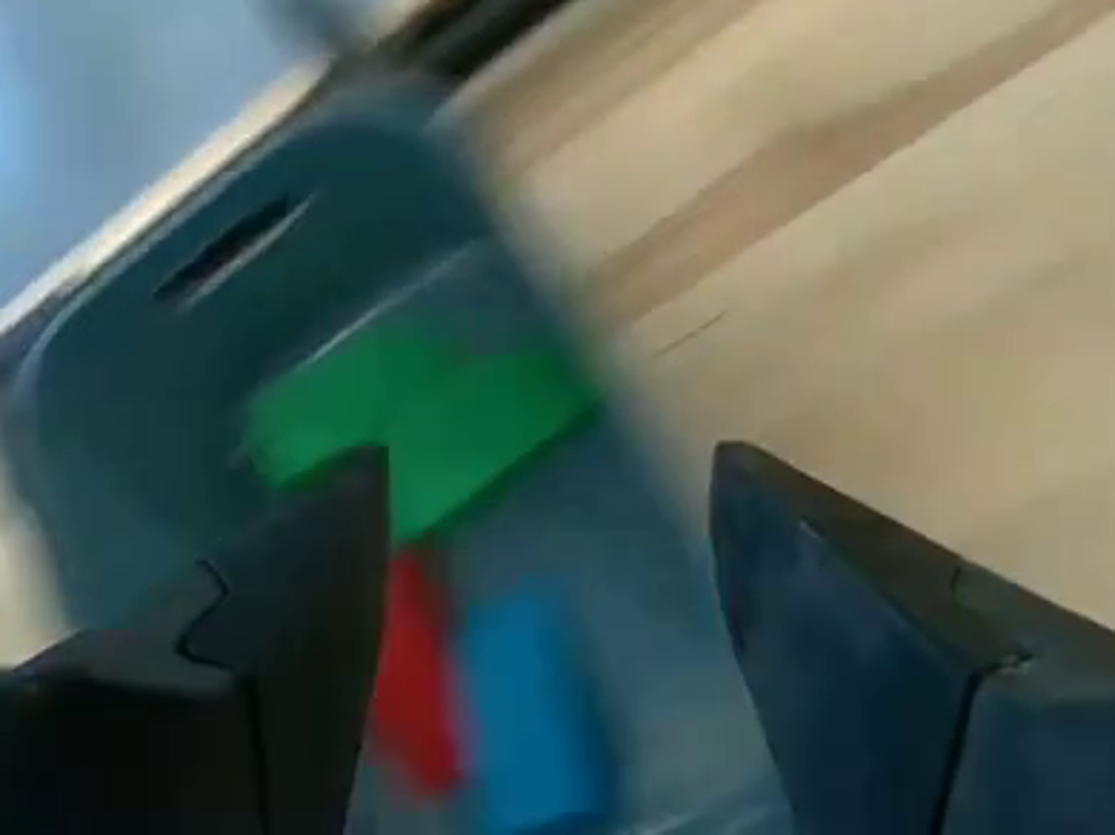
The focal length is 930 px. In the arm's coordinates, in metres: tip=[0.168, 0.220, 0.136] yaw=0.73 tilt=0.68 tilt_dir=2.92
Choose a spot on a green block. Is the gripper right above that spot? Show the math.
Green block: at (413, 418)
Where the gripper would land: (759, 498)
Error right in the picture ≈ -0.095 m
Error up in the picture ≈ 0.023 m
Picture right, in the arm's axes = (cos(yaw), sin(yaw)) = (cos(0.73), sin(0.73)) = (0.745, 0.667)
Picture up, in the arm's axes = (-sin(yaw), cos(yaw)) = (-0.667, 0.745)
Move = error right × picture right + error up × picture up = -0.095 × (0.745, 0.667) + 0.023 × (-0.667, 0.745) = (-0.086, -0.046) m
Target = tip + move = (0.168, 0.220) + (-0.086, -0.046) = (0.082, 0.174) m
Distance to move = √((-0.086)² + (-0.046)²) = 0.098 m
Lined up (within 0.02 m)? 0.098 ≥ 0.02, so no
